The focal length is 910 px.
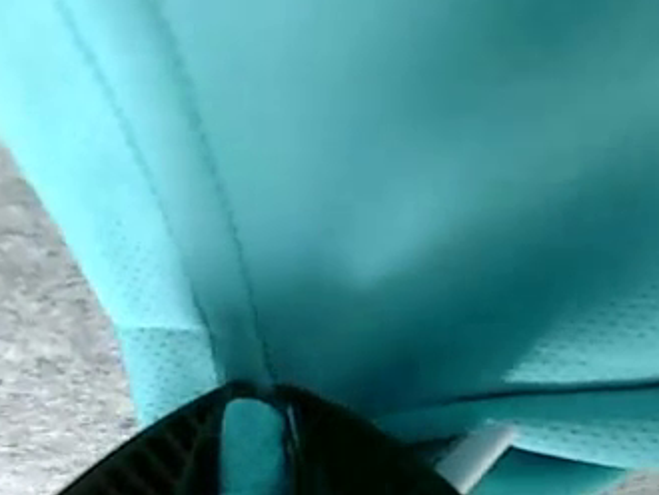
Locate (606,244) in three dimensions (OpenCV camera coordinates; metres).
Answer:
(0.035, 0.000, 0.116)

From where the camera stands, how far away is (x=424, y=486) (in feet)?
0.344

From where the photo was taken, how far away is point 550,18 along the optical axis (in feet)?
0.282

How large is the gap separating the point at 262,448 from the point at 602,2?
0.071m

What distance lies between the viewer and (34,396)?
0.534 feet

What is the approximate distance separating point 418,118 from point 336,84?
0.010 metres

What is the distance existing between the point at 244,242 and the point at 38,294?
41 millimetres

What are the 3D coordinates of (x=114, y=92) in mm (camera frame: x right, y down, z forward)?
(-22, -16, 91)

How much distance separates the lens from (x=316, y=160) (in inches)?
3.95

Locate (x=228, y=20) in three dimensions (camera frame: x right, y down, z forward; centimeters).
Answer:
(-0.9, -2.1, 8.4)

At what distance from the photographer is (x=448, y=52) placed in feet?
0.291

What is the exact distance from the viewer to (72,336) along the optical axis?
0.145 m

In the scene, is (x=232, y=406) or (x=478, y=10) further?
(x=232, y=406)

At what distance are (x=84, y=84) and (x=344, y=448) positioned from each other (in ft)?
0.180

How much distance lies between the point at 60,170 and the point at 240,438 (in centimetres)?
4.5

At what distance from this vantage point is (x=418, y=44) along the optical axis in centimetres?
8.8

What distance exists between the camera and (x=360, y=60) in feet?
0.292

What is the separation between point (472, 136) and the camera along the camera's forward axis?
0.323 ft
